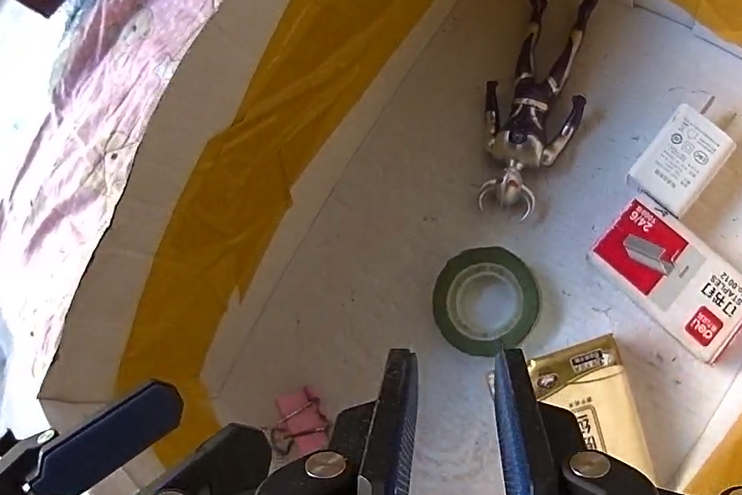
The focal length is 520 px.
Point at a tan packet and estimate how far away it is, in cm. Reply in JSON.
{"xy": [582, 380], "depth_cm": 19.1}
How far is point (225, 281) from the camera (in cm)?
23.8
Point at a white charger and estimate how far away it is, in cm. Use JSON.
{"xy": [683, 157], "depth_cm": 20.1}
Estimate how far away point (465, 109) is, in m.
0.259
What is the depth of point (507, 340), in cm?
21.9
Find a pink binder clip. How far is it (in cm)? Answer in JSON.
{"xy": [300, 406], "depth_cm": 24.4}
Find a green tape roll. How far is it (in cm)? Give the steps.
Pixel: (487, 300)
Endpoints: (486, 247), (486, 357)
Apparent span = 357 - 247 = 110 px
True span ≈ 4.9 cm
Distance = focal length * true span / apparent span = 520 * 4.9 / 110 = 23.2 cm
